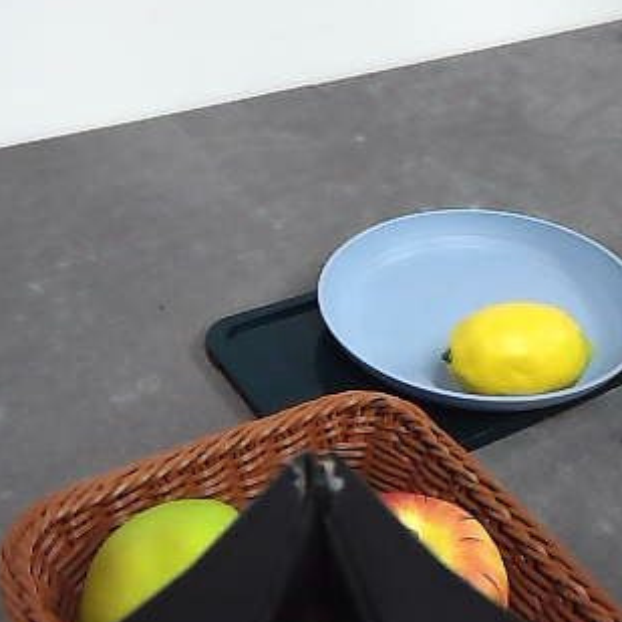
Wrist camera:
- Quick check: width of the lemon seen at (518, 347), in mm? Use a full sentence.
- The true width of the lemon seen at (518, 347) is 52 millimetres.
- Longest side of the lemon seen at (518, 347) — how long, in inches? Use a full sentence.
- Judging from the image, the lemon seen at (518, 347) is about 3.0 inches long.
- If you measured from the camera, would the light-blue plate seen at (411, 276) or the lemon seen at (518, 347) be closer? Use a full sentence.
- When the light-blue plate seen at (411, 276) and the lemon seen at (518, 347) are compared by distance to the camera, the closer is the lemon.
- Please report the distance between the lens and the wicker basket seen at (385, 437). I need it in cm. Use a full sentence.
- Looking through the camera, the wicker basket seen at (385, 437) is about 43.2 centimetres away.
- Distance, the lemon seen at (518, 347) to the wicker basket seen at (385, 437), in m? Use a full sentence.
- The Euclidean distance from the lemon seen at (518, 347) to the wicker basket seen at (385, 437) measures 0.099 metres.
